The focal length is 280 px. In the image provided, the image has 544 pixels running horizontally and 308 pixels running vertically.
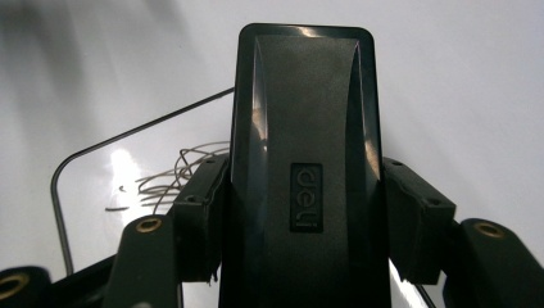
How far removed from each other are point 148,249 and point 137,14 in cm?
23.1

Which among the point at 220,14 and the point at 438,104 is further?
the point at 220,14

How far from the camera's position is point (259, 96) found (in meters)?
0.083

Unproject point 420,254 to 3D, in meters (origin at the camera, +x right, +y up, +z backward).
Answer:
(0.033, -0.023, -0.062)

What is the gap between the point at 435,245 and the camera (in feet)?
0.202

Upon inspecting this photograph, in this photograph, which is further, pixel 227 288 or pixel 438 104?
pixel 438 104

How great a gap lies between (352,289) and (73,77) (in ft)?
0.746

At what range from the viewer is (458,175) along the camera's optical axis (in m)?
0.167

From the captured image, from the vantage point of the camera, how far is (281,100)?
0.082m

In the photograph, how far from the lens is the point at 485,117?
0.182m

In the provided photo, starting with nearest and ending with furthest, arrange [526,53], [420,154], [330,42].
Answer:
1. [330,42]
2. [420,154]
3. [526,53]

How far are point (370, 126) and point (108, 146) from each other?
0.162 metres

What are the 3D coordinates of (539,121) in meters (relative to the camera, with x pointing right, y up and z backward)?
(0.174, 0.021, -0.180)

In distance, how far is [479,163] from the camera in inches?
6.69

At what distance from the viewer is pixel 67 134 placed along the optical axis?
0.183 meters

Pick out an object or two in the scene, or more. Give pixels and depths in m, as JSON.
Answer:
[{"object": "black eraser", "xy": [306, 167], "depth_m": 0.077}]

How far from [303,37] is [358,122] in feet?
0.104

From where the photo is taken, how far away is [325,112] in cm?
8.1
